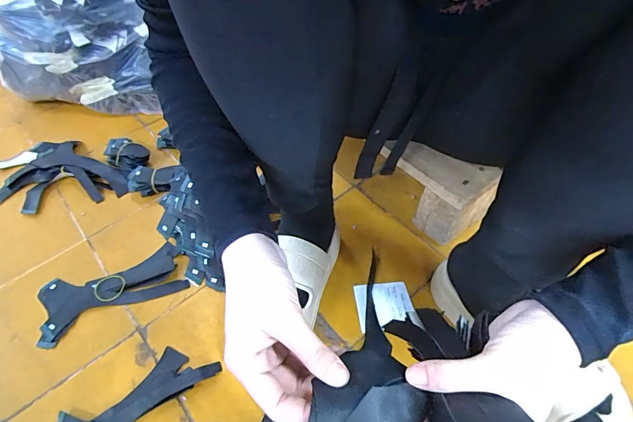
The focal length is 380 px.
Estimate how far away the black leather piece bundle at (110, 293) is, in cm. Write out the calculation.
Edge pixels: (36, 345), (186, 279)
Real size: about 23.8 cm
Size in the image = sqrt((186 - 36)^2 + (345 - 279)^2) = 164 px
Distance from the camera = focal length * real size / size in the image = 380 * 23.8 / 164 = 55.1 cm
